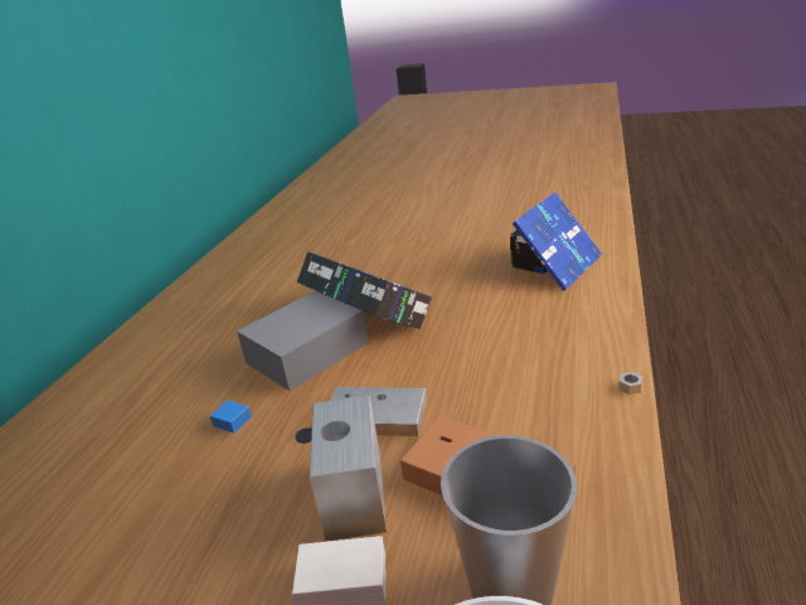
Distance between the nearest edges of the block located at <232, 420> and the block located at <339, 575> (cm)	17 cm
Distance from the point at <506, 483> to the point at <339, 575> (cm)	13 cm
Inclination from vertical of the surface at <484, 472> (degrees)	7°
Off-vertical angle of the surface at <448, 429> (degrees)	90°
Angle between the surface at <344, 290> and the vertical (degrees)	38°
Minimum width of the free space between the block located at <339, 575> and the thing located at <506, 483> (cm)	5 cm
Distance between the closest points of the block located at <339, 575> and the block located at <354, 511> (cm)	2 cm
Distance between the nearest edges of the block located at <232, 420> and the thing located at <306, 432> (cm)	6 cm
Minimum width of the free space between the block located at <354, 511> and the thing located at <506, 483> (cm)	6 cm
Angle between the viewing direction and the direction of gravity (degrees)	61°
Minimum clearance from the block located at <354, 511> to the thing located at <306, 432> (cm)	3 cm
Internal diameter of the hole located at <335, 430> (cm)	2 cm
